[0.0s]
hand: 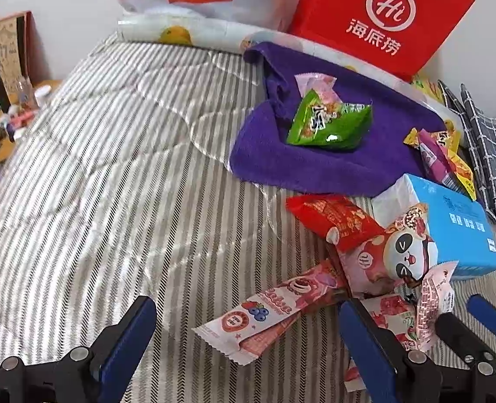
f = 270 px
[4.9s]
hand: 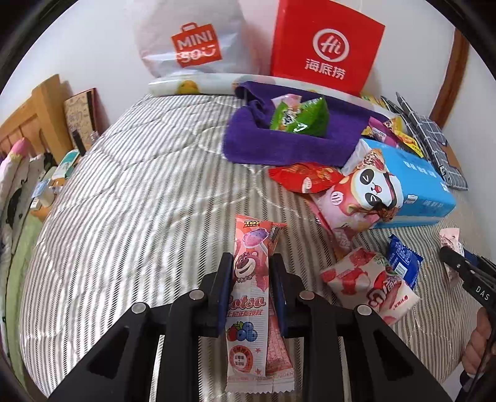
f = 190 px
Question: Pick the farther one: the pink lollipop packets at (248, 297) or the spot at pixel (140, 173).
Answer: The spot at pixel (140, 173).

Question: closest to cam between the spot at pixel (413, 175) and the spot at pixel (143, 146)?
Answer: The spot at pixel (413, 175).

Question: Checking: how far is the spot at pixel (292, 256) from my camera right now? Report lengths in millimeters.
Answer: 140 mm.

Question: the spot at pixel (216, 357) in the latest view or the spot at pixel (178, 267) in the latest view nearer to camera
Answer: The spot at pixel (216, 357) in the latest view.

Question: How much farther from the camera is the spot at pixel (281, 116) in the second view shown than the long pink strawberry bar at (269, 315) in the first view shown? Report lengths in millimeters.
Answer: 101 mm.

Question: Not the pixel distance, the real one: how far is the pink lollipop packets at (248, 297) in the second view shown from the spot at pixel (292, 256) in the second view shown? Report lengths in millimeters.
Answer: 60 mm.

